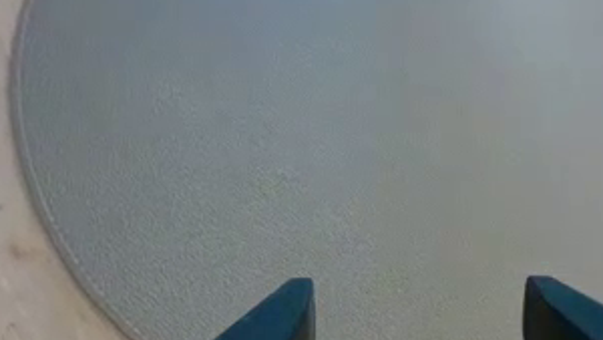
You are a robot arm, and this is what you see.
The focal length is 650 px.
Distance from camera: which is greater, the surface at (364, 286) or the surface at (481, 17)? The surface at (481, 17), it's more distant.
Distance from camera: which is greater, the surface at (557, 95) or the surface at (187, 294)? The surface at (557, 95), it's more distant.
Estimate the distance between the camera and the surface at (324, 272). 27.0 cm from the camera.
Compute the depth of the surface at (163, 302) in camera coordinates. Looks like 25.6 cm.
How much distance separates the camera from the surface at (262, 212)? Its depth is about 28.0 cm.
